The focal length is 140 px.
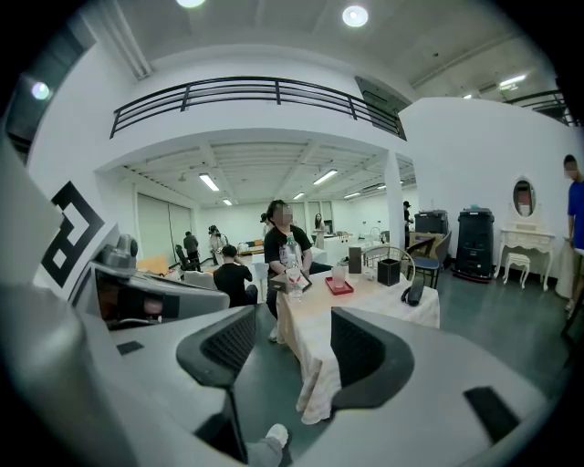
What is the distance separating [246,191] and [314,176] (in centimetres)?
240.1

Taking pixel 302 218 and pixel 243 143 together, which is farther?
pixel 302 218

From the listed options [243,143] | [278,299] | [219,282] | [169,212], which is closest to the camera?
[278,299]

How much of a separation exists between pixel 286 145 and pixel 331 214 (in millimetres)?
3410

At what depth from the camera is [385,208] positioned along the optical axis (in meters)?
4.560

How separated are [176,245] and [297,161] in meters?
4.106

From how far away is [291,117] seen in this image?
161.7 centimetres

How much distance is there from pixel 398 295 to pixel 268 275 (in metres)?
1.030

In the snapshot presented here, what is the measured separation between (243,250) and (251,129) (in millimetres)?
4168

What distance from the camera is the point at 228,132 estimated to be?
1463mm

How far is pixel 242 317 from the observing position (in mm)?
78

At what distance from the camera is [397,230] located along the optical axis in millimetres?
2360

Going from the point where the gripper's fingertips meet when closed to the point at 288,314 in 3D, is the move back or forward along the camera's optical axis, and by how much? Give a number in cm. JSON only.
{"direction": "forward", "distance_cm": 45.2}

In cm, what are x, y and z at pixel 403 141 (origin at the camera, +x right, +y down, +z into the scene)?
(265.3, -227.5, 236.3)

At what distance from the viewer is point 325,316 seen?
467mm

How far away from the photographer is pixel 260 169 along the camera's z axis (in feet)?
10.589

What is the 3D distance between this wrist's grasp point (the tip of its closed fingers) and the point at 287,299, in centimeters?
57.4

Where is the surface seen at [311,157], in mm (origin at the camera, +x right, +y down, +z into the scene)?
(437, -1846, 2915)

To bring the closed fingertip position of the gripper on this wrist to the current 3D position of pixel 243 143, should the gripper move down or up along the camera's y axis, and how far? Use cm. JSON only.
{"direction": "up", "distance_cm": 172.6}

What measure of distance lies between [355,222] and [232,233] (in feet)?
16.067

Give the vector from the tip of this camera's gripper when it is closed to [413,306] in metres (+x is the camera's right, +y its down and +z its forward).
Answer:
(0.473, 0.214, 0.288)

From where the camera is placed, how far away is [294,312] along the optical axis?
1.688ft

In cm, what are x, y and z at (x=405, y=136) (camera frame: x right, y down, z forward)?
(286.9, -256.0, 244.0)

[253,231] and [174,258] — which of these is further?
[253,231]

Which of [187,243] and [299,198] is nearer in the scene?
[187,243]

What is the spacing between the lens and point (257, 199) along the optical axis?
16.791 feet

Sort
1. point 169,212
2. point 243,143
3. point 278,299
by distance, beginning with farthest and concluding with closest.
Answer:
point 169,212
point 243,143
point 278,299
